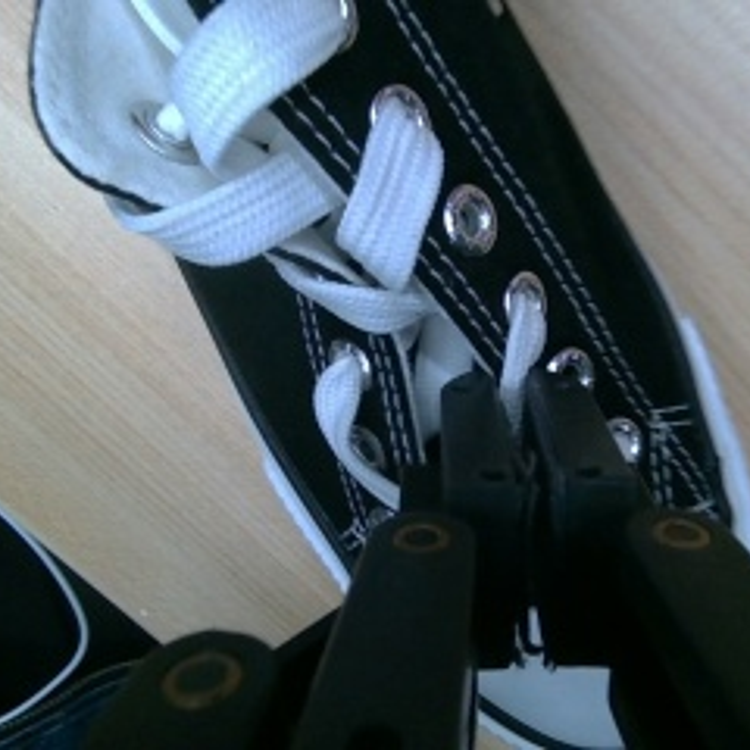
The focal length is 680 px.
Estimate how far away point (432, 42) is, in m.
0.090
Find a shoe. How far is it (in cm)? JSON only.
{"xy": [326, 142], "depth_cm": 8.9}
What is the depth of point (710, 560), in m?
0.066
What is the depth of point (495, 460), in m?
0.082
